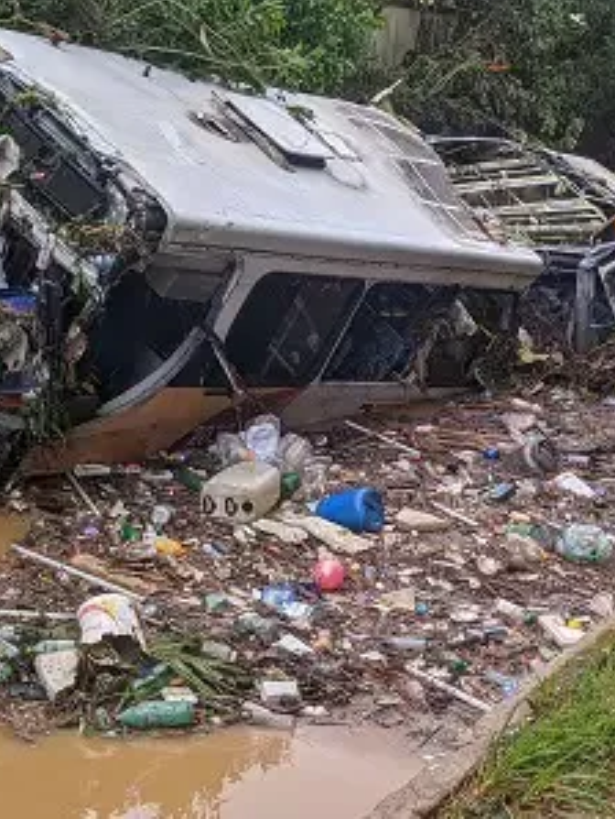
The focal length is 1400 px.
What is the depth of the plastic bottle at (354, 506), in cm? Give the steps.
Endpoints: (316, 509), (385, 509)
True span ≈ 31.4 cm
Span in the image = 385 - 316 = 69 px
Depth = focal length · true span / span in the image = 1400 · 31.4 / 69 = 637.1 cm
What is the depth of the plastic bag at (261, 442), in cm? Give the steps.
Endpoints: (270, 414), (270, 463)
True span ≈ 24.3 cm
Span in the image = 463 - 414 = 49 px
Depth = focal length · true span / span in the image = 1400 · 24.3 / 49 = 694.3 cm
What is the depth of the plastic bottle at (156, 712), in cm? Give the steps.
Endpoints: (117, 715), (196, 712)
True span ≈ 25.3 cm
Span in the image = √((196 - 117)² + (715 - 712)²) = 79 px
Depth = focal length · true span / span in the image = 1400 · 25.3 / 79 = 448.4 cm
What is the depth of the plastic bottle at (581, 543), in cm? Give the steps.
Endpoints: (554, 543), (614, 546)
True span ≈ 27.7 cm
Span in the image = √((614 - 554)² + (546 - 543)²) = 60 px
Depth = focal length · true span / span in the image = 1400 · 27.7 / 60 = 646.3 cm
